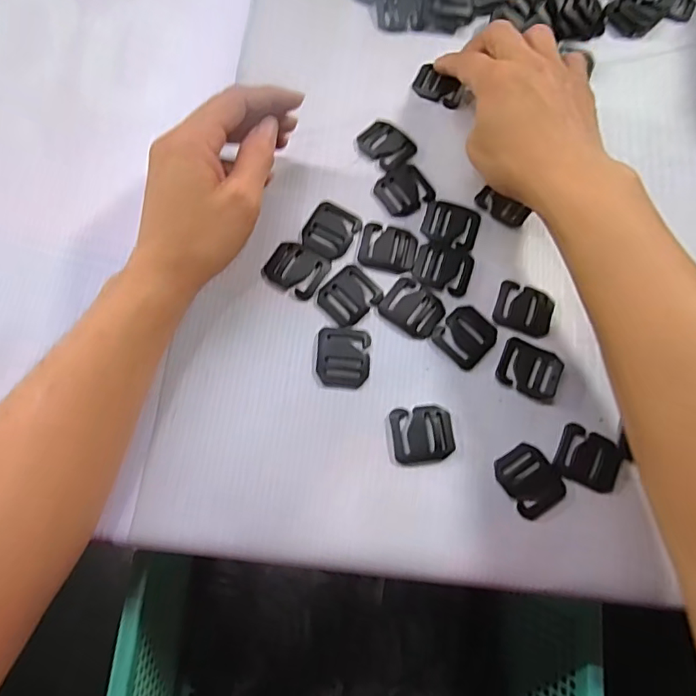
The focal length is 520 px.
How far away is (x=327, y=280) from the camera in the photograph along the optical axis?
1.026ft

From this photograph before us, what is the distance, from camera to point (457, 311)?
1.041 ft

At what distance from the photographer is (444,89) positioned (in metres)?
0.359

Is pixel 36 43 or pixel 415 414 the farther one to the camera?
pixel 36 43

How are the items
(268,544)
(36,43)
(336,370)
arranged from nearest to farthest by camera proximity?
1. (268,544)
2. (336,370)
3. (36,43)

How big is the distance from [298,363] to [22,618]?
176 mm

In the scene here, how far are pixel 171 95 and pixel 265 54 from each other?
0.072 metres

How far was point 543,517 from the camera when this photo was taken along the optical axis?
0.290 meters

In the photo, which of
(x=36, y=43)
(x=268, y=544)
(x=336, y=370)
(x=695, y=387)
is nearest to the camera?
(x=695, y=387)

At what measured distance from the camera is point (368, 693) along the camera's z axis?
389mm

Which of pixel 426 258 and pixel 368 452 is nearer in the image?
pixel 368 452

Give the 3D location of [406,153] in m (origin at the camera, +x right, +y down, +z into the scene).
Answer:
(0.038, -0.130, 0.343)

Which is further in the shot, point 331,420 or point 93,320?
point 331,420

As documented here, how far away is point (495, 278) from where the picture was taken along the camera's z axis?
1.072 feet

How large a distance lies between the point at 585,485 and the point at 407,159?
22.6cm

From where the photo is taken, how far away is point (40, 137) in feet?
1.069

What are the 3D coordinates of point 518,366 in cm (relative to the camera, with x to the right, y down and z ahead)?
(10.0, 1.0, 31.2)

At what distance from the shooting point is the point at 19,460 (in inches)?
8.58

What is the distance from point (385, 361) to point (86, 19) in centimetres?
32.6

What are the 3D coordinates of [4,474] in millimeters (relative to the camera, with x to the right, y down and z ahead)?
(-147, 54, 214)

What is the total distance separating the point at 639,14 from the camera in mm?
391

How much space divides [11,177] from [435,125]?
0.926ft

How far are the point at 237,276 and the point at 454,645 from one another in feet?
1.042
